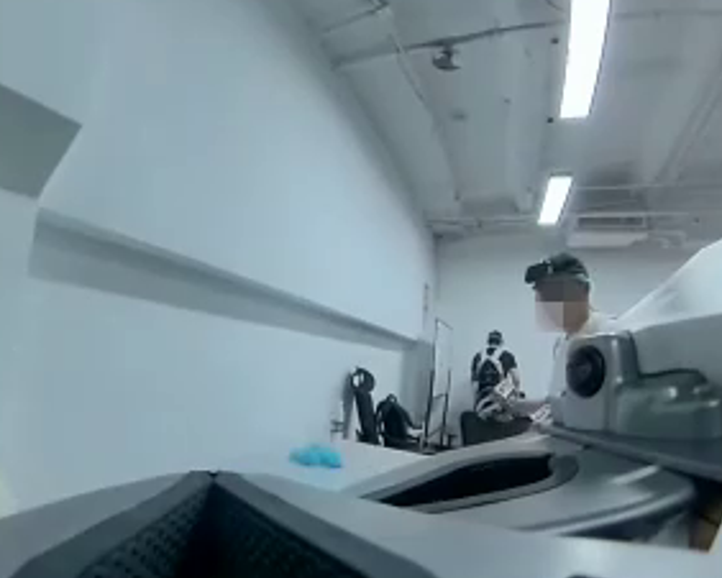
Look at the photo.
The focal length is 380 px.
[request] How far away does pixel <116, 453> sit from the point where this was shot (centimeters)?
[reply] Roughly 97 centimeters.
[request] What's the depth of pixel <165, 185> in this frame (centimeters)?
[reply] Pixel <165, 185> sits about 99 centimeters away.
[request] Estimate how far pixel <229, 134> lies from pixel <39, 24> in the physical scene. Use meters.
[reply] Somewhere around 0.84 meters.
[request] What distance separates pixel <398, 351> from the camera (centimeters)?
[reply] The camera is 423 centimeters from pixel <398, 351>.
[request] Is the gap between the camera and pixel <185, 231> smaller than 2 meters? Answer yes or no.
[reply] Yes.
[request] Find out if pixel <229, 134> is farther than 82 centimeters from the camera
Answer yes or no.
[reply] Yes.
